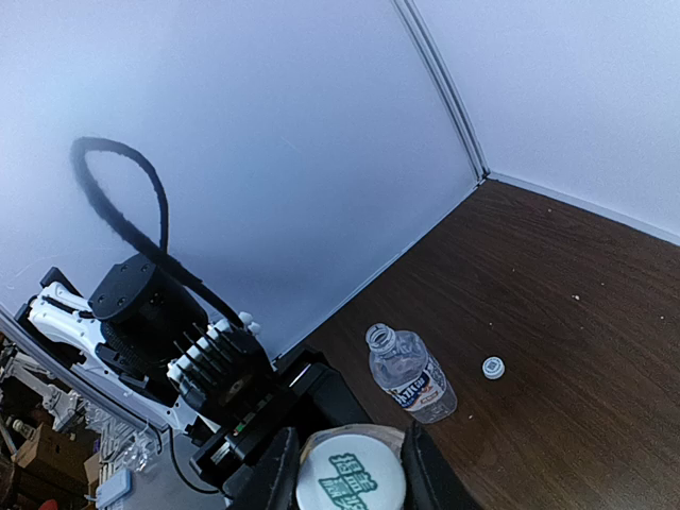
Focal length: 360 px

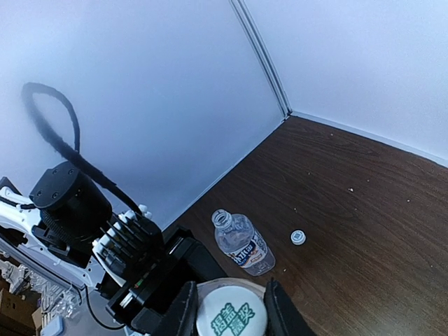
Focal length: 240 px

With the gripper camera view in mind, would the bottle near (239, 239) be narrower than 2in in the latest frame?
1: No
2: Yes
1
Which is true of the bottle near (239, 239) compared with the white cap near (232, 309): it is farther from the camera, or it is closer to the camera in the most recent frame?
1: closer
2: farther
2
